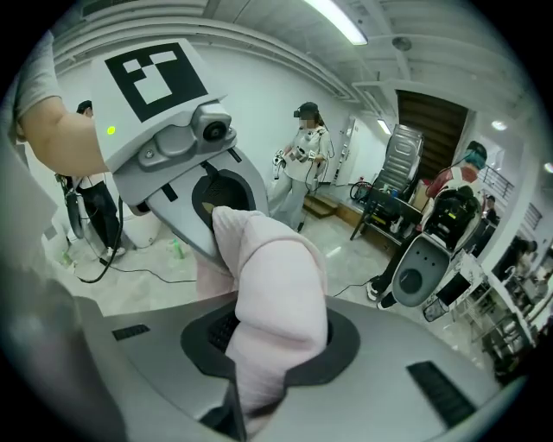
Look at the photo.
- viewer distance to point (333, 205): 8.1 feet
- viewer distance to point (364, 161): 12.9 feet
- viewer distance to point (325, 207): 8.2 feet
